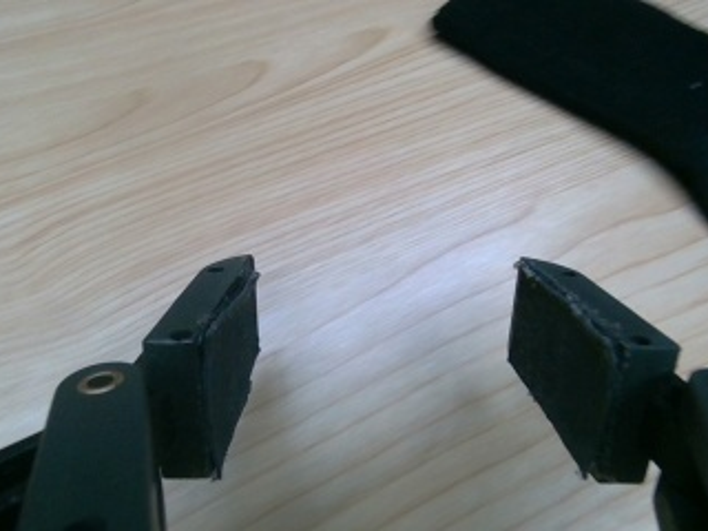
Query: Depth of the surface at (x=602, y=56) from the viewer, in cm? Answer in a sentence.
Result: In this image, the depth of the surface at (x=602, y=56) is roughly 18.1 cm.
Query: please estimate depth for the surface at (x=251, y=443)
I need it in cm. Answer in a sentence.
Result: Along the camera's viewing axis, the surface at (x=251, y=443) is 10.6 cm out.
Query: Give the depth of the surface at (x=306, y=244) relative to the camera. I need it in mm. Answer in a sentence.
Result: The estimated depth of the surface at (x=306, y=244) from the camera is 134 mm.
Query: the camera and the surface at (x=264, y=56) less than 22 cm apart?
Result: yes
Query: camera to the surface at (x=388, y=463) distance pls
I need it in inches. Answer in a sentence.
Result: Looking through the camera, the surface at (x=388, y=463) is about 4.2 in away.
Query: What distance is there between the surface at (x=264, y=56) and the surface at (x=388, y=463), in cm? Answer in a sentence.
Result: The real-world distance between the surface at (x=264, y=56) and the surface at (x=388, y=463) is approximately 14.4 cm.
